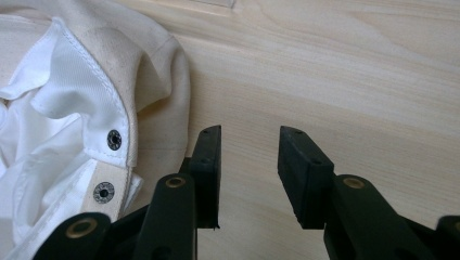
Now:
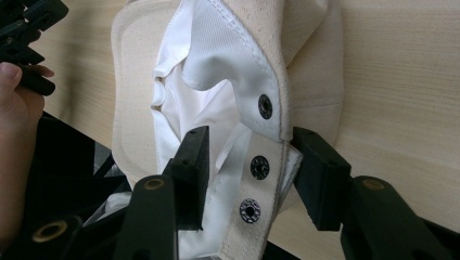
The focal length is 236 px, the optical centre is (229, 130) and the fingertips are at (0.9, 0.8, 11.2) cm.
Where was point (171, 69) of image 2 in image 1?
[23, 94]
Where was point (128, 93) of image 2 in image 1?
out of view
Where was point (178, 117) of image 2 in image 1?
[16, 145]
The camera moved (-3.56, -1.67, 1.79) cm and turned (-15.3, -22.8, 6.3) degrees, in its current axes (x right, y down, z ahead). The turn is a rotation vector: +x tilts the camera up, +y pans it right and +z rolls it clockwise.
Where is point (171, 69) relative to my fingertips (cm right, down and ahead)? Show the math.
Same point in image 1: (23, 94)
Lens distortion: small
Corrected for the turn = (23, 94) rotated by (15.3, 22.8, -6.3) degrees = (139, 56)
Disparity in x = 139 − 171 = -32 px
Pixels from centre = 139 − 229 = -90 px
Depth = (focal length × move right − pixels from centre × move ahead) ÷ disparity = (236 × (-3.56) − (-90) × 1.79) ÷ (-32) = (-840.16 − (-161.1)) ÷ (-32) = -679.06 ÷ (-32) = 21.2 cm
Right of the camera = (x − centre x) × depth ÷ focal length = (171 − 229) × 21.2 ÷ 236 = -5.2 cm
Down from the camera = (y − centre y) × depth ÷ focal length = (69 − 130) × 21.2 ÷ 236 = -5.5 cm
From the fingertips = (right, down, depth) − fingertips = (-5.2, -5.5, 21.2) − (0.9, 0.8, 11.2) = (-6.1, -6.3, 10.0) cm
If I closed now, would that point be between the fingertips? no
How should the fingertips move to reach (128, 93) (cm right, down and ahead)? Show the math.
Same point in image 1: out of view, so can't triangulate
Depth ≈ 27.1 cm
Right of the camera = (x − centre x) × depth ÷ focal length = (128 − 229) × 27.1 ÷ 236 = -11.6 cm
Down from the camera = (y − centre y) × depth ÷ focal length = (93 − 130) × 27.1 ÷ 236 = -4.2 cm
From the fingertips = (right, down, depth) − fingertips = (-11.6, -4.2, 27.1) − (0.9, 0.8, 11.2) = (-12.5, -5.0, 15.9) cm
If I closed now, would that point be between the fingertips? no
